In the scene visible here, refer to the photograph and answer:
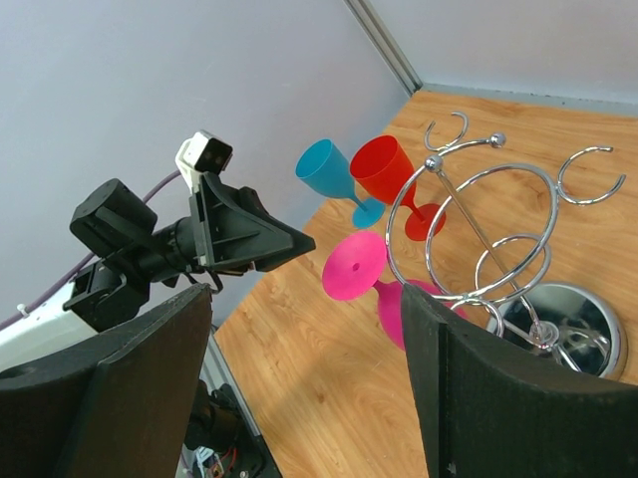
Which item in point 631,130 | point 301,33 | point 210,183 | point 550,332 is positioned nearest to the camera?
point 210,183

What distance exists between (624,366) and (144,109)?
79.6 cm

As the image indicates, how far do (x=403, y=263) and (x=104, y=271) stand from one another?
43.7cm

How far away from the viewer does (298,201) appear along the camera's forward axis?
97.3 cm

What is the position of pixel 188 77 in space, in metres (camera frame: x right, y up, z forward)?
(-0.237, 0.296, 0.780)

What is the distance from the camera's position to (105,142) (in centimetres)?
75.7

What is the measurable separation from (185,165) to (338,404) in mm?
400

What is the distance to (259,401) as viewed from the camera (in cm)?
73.1

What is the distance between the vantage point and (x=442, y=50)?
0.825m

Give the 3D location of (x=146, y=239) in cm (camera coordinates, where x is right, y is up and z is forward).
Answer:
(-18.3, 0.0, 45.3)

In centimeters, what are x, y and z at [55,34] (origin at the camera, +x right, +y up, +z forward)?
(-41.5, 32.3, 67.0)

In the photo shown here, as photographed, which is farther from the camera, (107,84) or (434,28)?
(434,28)

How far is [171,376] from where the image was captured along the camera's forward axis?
10.9 cm

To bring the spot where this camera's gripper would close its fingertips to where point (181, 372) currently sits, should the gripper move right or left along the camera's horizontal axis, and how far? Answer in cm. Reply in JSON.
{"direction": "left", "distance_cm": 3.2}

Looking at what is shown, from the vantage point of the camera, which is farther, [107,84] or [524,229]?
[107,84]

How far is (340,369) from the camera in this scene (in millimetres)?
659

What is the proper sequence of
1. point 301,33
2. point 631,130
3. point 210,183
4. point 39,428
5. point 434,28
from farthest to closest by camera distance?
point 301,33 → point 434,28 → point 631,130 → point 210,183 → point 39,428

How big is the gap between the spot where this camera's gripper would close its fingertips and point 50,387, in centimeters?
9.4

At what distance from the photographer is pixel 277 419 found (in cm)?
68.5

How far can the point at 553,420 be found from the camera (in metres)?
0.051

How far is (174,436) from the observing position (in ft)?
0.367

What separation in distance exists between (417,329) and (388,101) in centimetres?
94.0

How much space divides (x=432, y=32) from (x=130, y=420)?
86.6 centimetres

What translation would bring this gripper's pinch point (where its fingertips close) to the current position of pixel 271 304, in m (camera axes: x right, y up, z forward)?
(-0.089, -0.112, 0.710)

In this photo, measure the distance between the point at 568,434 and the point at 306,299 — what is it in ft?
2.493

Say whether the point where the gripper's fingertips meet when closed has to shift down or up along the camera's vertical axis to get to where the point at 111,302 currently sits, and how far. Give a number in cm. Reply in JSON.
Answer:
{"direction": "down", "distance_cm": 5.1}
